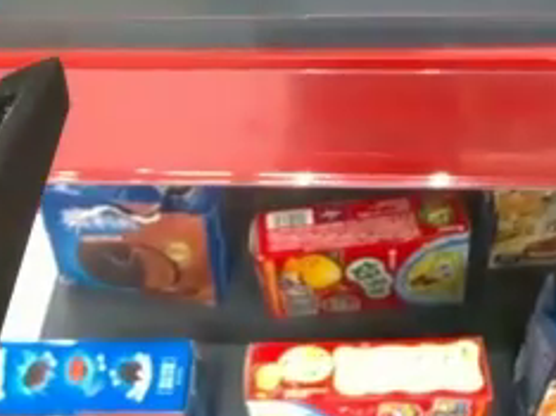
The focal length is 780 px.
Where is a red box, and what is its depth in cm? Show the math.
Location: (362, 255)
Edges: (257, 263), (468, 246)
Apparent size = √((468 − 257)² + (263 − 246)²) = 212 px
Real size ≈ 13.7 cm
Distance = focal length × real size ÷ apparent size = 780 × 13.7 ÷ 212 = 50.4 cm
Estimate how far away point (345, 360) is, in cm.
44.9
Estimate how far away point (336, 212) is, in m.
0.506
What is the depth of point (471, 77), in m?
0.196
